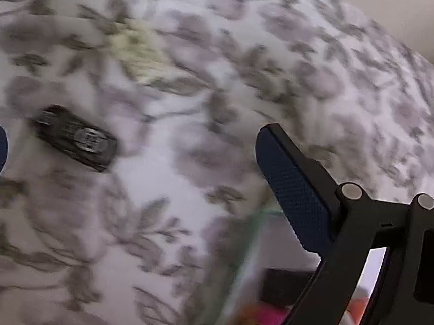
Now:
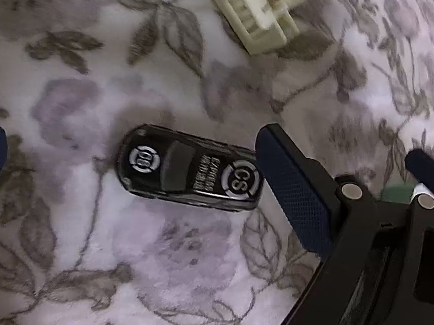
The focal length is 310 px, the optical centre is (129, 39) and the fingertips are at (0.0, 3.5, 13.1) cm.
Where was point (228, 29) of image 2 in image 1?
[123, 67]
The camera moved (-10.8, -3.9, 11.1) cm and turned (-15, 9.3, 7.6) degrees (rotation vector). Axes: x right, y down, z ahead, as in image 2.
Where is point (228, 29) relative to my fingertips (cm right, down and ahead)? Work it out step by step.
In image 1: (123, 67)
Lens distortion: small
Without the rotation = (123, 67) rotated by (15, -9.3, -7.6) degrees = (70, -11)
Parallax in x = 70 - 228 = -158 px
Pixels from centre = 70 - 129 = -59 px
Depth = (focal length × move right - pixels from centre × move ahead) / parallax = (310 × (-10.8) - (-59) × 11.1) / (-158) = (-3348 - (-654.9)) / (-158) = -2693.1 / (-158) = 17.0 cm
Right of the camera ≈ 5.7 cm
Down from the camera ≈ -0.5 cm
From the fingertips = (right, down, depth) - fingertips = (5.7, -0.5, 17.0) - (0.0, 3.5, 13.1) = (5.7, -4.0, 3.9) cm
If I closed now, would that point be between the fingertips? no
